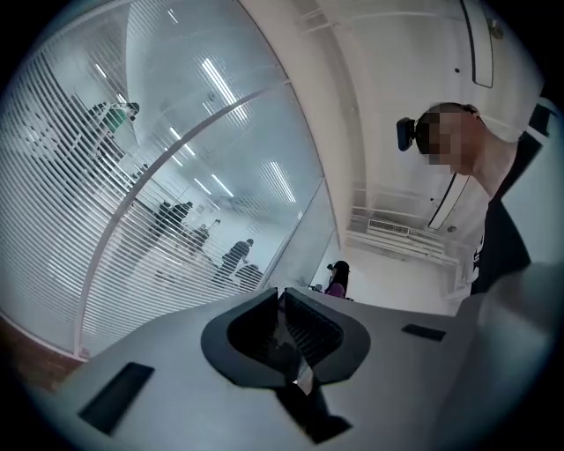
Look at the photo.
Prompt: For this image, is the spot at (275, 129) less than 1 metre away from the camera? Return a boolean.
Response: True

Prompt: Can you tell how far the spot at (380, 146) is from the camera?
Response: Approx. 137 centimetres

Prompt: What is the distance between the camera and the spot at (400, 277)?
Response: Approx. 197 centimetres

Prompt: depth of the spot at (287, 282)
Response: Approx. 119 centimetres

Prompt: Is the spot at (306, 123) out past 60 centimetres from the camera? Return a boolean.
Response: True

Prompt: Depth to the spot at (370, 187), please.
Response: Approx. 197 centimetres

